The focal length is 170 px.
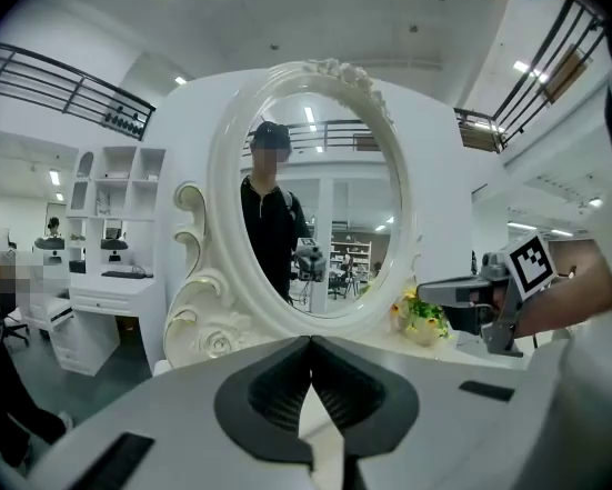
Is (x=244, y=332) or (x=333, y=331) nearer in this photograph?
(x=244, y=332)

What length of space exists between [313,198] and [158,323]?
2.85 metres

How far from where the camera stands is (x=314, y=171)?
293.2cm

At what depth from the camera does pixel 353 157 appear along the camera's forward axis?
274.3cm

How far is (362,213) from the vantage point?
3.09 meters

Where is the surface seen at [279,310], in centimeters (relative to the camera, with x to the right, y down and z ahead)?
(-4.3, 10.6, 25.7)

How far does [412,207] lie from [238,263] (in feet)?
1.61

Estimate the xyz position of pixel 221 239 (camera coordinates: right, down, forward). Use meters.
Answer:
(-0.115, -0.009, 0.217)

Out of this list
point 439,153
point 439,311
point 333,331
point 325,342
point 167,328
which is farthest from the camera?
point 439,153

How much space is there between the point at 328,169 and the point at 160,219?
2608 mm

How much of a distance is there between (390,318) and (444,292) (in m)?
0.29

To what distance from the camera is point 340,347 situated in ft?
0.28

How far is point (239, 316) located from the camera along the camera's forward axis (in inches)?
9.33

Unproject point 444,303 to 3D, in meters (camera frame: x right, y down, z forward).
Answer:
(0.191, 0.078, 0.183)

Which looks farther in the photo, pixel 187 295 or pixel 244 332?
pixel 244 332

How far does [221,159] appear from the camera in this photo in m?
0.21

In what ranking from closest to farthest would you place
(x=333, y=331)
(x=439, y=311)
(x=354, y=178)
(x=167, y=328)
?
1. (x=167, y=328)
2. (x=333, y=331)
3. (x=439, y=311)
4. (x=354, y=178)

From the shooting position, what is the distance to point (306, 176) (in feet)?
9.91

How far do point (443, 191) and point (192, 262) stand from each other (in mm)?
920

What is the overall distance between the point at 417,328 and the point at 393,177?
1.497 feet

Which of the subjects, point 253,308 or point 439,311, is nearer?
point 253,308

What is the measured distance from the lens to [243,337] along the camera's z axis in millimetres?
242

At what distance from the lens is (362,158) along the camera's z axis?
270.4 cm
